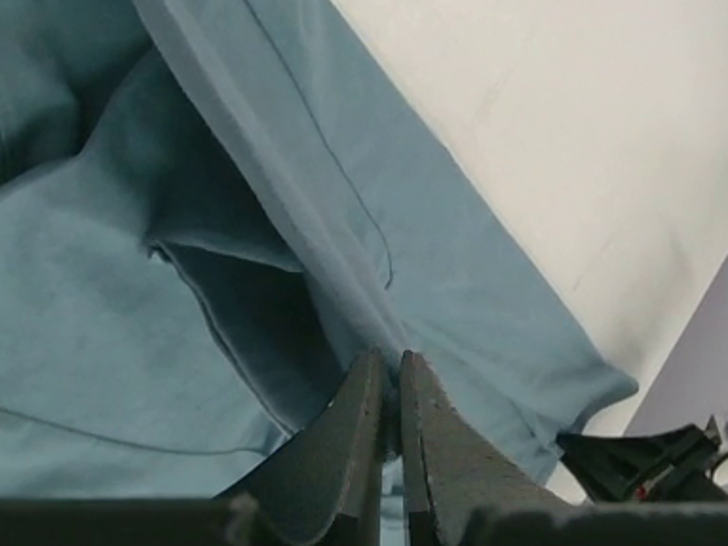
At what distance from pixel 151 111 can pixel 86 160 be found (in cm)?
3.0

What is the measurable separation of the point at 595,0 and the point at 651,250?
273 millimetres

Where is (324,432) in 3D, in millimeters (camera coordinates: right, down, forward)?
(-5, 21, 100)

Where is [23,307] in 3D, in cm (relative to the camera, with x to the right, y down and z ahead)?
(-11.8, 1.2, 26.4)

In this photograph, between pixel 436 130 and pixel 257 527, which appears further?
pixel 436 130

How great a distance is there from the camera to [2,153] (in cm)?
24.2

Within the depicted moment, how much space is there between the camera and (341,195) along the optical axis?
0.361 m

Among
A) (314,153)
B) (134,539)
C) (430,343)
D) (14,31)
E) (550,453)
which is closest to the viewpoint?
(134,539)

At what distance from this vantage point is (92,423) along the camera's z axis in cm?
30.2

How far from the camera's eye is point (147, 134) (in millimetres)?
270

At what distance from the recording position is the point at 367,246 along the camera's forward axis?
0.384 meters

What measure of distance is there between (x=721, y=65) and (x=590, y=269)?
209 mm

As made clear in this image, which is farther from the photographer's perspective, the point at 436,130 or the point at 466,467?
the point at 436,130

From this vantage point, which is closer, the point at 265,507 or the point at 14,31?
the point at 265,507

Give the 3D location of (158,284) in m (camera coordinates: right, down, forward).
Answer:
(-0.081, 0.005, 0.299)

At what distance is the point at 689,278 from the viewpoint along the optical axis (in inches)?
29.22

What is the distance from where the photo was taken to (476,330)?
0.492 metres

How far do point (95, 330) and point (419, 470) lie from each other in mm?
228

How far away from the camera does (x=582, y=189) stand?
1.714 feet

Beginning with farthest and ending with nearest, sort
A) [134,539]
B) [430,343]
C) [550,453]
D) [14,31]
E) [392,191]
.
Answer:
[550,453] > [430,343] > [392,191] > [14,31] > [134,539]

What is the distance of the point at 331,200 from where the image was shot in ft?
1.174

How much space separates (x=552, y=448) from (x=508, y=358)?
15.9 cm

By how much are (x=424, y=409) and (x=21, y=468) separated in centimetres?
23.4
